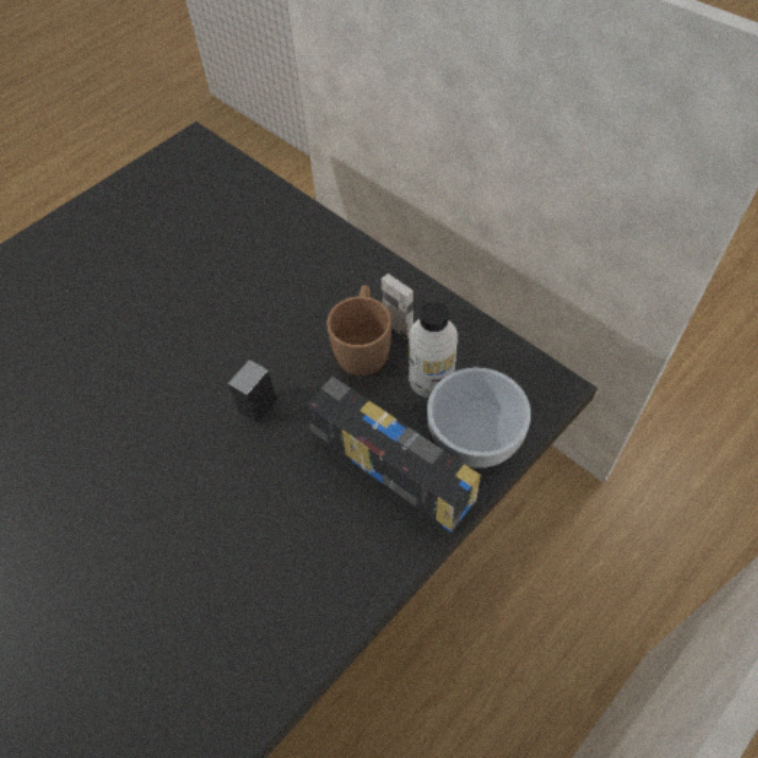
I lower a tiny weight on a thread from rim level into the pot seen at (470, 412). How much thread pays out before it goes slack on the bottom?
4.5 cm

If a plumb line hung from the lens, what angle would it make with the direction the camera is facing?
33°

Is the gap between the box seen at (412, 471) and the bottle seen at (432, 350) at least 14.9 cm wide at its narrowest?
no

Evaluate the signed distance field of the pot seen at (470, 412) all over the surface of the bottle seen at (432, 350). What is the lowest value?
0.6 cm

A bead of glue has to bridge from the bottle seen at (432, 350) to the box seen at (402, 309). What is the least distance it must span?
3.9 cm

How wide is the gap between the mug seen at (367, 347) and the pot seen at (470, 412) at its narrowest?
7.9 cm

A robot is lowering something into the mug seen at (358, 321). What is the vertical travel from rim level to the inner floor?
6.3 cm

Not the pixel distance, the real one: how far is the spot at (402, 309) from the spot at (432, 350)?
10.0 cm

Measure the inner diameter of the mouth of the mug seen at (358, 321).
6.7 cm

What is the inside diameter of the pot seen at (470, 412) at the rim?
9.8 cm

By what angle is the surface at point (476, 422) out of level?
0°

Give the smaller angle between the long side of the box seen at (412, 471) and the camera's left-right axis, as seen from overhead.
39°

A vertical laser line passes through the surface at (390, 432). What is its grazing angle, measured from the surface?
90°

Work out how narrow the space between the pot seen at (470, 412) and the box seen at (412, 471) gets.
1.1 cm

